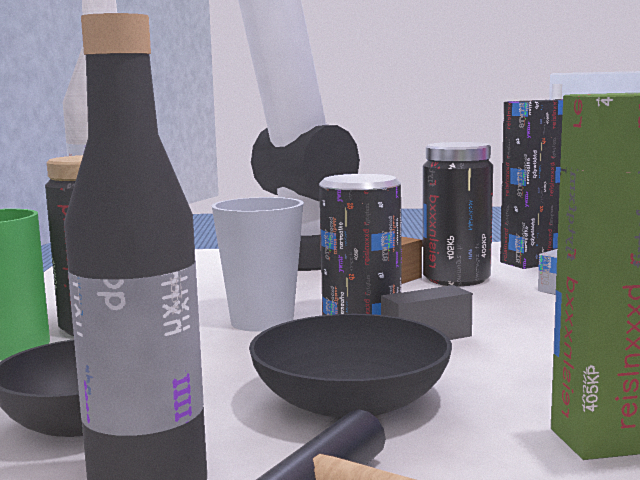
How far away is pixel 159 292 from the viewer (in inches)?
14.08

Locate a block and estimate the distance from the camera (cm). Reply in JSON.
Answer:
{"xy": [434, 309], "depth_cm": 59.9}

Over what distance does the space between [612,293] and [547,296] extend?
1.091 feet

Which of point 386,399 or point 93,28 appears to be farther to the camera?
point 386,399

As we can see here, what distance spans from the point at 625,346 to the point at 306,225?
0.484 meters

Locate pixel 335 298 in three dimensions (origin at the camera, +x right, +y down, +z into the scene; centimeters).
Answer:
(1.2, 4.7, 62.8)

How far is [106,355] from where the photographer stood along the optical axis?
359 millimetres

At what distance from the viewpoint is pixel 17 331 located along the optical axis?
0.591 metres

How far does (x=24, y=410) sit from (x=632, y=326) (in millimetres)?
327

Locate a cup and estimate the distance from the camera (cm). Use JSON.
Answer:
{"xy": [259, 258], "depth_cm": 62.2}

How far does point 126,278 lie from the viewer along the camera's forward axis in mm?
351

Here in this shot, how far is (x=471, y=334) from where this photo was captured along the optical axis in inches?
24.29

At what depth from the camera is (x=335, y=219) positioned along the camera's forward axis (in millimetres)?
614

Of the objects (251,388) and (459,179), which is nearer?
(251,388)

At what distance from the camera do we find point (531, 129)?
799 mm

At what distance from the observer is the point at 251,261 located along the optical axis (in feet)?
2.044

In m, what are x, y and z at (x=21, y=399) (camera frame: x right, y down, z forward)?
(-0.162, 0.087, 0.426)

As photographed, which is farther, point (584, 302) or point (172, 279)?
point (584, 302)

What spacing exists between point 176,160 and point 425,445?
5144 millimetres
